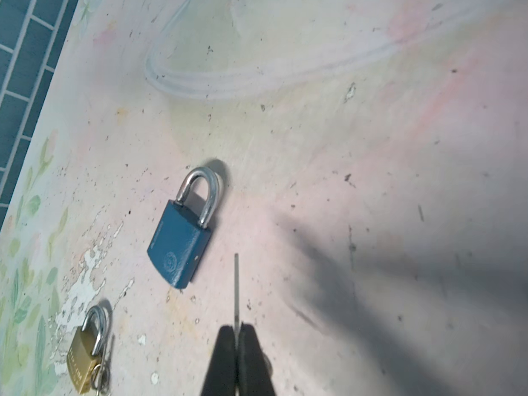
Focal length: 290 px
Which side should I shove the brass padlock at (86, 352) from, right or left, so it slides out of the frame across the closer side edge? right
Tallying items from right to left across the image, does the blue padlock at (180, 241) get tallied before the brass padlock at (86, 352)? yes
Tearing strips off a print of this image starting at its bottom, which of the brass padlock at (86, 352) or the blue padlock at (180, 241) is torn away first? the brass padlock
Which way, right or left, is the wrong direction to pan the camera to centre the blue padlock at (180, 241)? right
